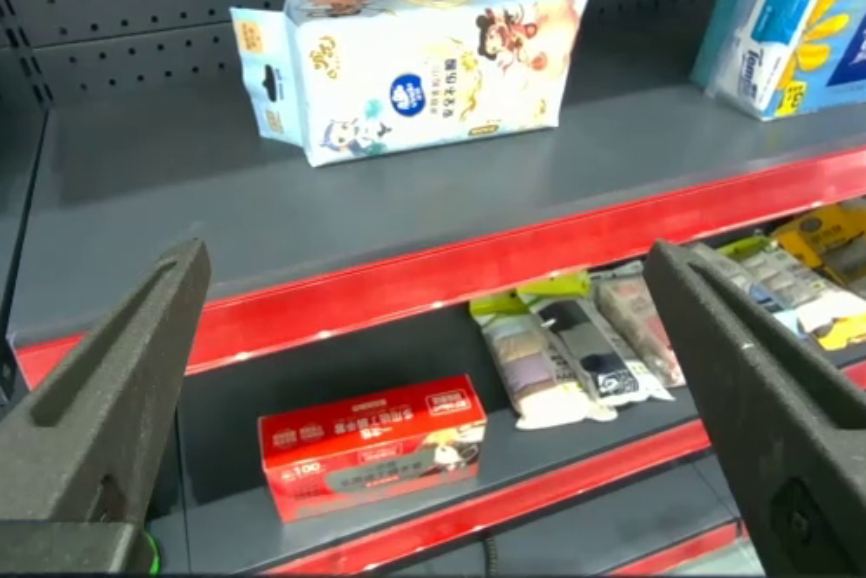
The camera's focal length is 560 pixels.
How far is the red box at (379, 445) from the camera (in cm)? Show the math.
Physical size ≈ 23.2 cm
Endpoints: (264, 471), (486, 423)
Size in pixels = √((486 − 264)² + (471 − 423)²) = 227 px
Depth = focal length × physical size ÷ size in pixels = 560 × 23.2 ÷ 227 = 57.2 cm
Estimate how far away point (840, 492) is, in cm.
7.2
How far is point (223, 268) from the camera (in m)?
0.340
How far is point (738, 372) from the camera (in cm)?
9.4
